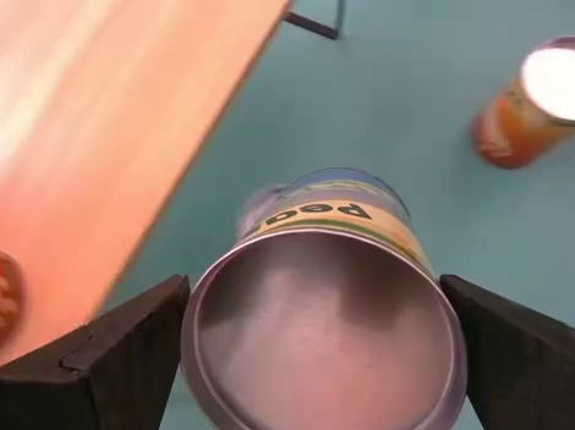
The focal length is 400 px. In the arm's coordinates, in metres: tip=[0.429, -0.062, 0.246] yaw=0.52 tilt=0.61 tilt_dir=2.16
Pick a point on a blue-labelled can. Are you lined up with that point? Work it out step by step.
Blue-labelled can: pixel (326, 310)
Going straight down, the gripper lands at: (314, 292)
Offset right in the image ≈ 0.003 m
Offset up in the image ≈ -0.005 m
Image right, in the arm's axes = (cos(yaw), sin(yaw)) = (cos(0.52), sin(0.52)) = (0.868, 0.497)
Image up, in the arm's axes = (-sin(yaw), cos(yaw)) = (-0.497, 0.868)
Move = offset right · image right + offset up · image up = 0.003 · (0.868, 0.497) + (-0.005) · (-0.497, 0.868) = (0.005, -0.003) m
Goal = tip + move = (0.429, -0.062) + (0.005, -0.003) = (0.434, -0.065) m
Length of the move = √(0.005² + (-0.003)²) = 0.006 m
Lined up (within 0.02 m)? 0.006 < 0.02, so yes
